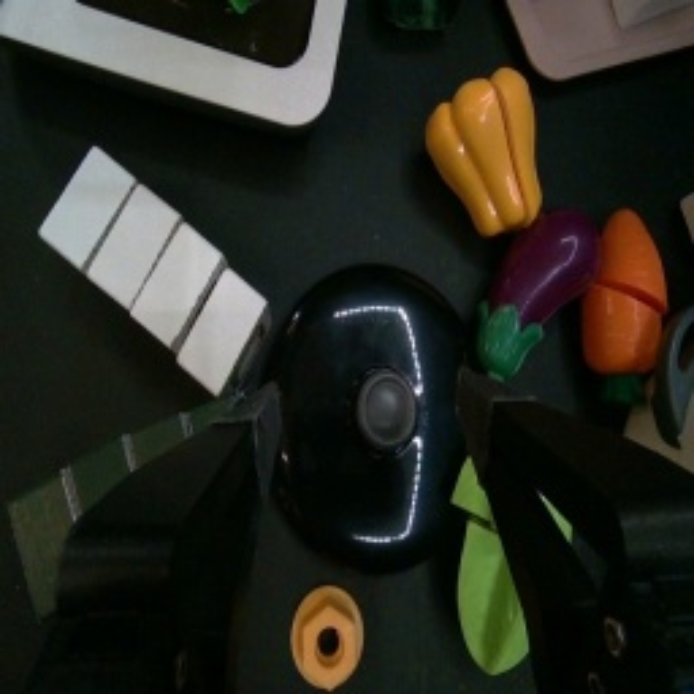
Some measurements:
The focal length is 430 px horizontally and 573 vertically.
- Can you tell how far point (418, 334) is from the camera?
A. 100 centimetres
B. 22 centimetres
C. 209 centimetres
D. 47 centimetres
- B
- Depth to the black domed lid at (378, 340), please.
A. 22 centimetres
B. 12 centimetres
- A
- dist the black domed lid at (378, 340) to point (418, 334)? A rough figure will do.
- 2 centimetres
- What's the distance from my viewpoint to point (651, 524)?
A. 7 centimetres
B. 10 centimetres
- A
- Depth check: which is nearer the camera, point (85, 646) or point (592, 337)?
A. point (85, 646)
B. point (592, 337)
- A
- Please determine how far apart point (516, 334) and point (85, 646) are.
A. 39 centimetres
B. 20 centimetres
- B
- how far apart point (58, 169) and point (592, 337)
A. 19 centimetres
B. 30 centimetres
C. 48 centimetres
- B
